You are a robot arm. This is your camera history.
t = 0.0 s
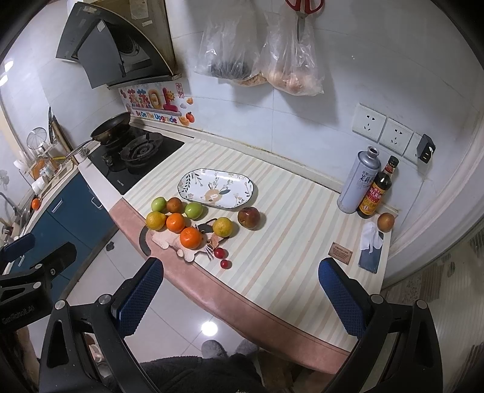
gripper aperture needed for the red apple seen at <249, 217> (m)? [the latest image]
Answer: 0.065
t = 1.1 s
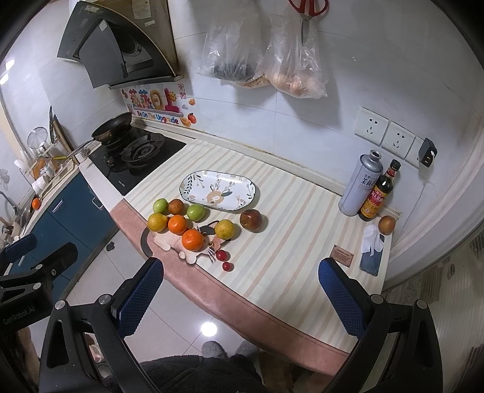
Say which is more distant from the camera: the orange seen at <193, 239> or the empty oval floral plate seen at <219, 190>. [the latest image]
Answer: empty oval floral plate
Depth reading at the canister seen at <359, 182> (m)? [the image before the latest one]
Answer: 0.471
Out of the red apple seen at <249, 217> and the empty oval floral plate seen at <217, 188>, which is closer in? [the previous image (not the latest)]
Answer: red apple
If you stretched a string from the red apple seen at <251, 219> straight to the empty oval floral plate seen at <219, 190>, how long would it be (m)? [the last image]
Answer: 0.201
